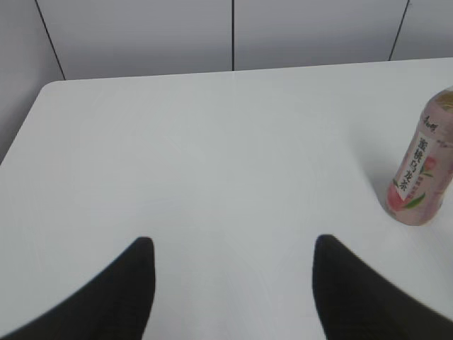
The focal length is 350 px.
**fingertips—the bottle located at (424, 171) distance?**
312 mm

